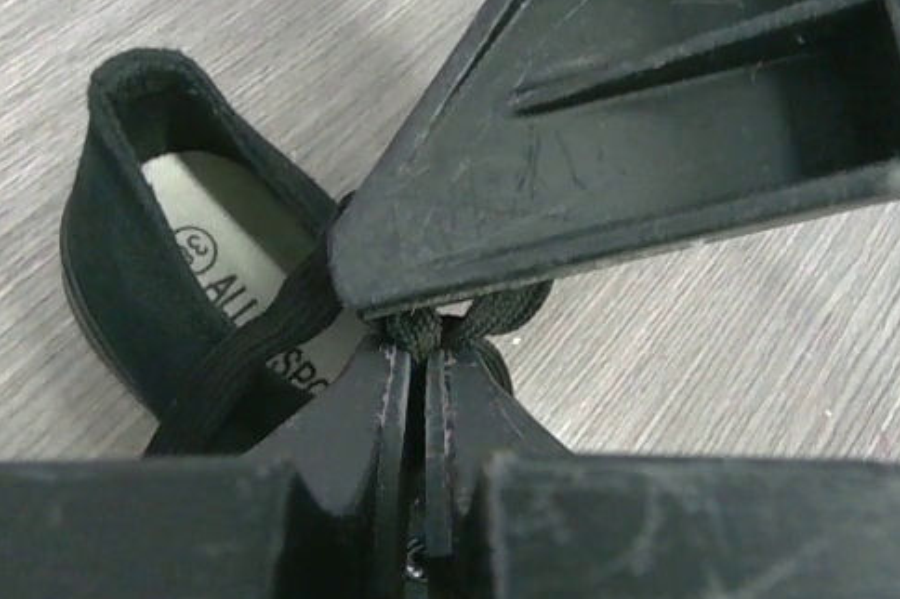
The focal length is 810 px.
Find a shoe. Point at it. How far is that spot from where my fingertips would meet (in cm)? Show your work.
Where the fingertips would meet: pixel (412, 335), depth ≈ 14.9 cm
Shoe: pixel (196, 216), depth ≈ 17.9 cm
Forward = object depth − fingertip depth = 17.9 − 14.9 = 3.0 cm
Right of the fingertips ≈ -4.9 cm
Down from the fingertips ≈ -2.3 cm
Distance = √(forward² + right² + down²) = √(3.0² + (-4.9)² + (-2.3)²) = 6.2 cm
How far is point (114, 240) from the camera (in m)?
0.16
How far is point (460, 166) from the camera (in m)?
0.12
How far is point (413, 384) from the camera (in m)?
0.12
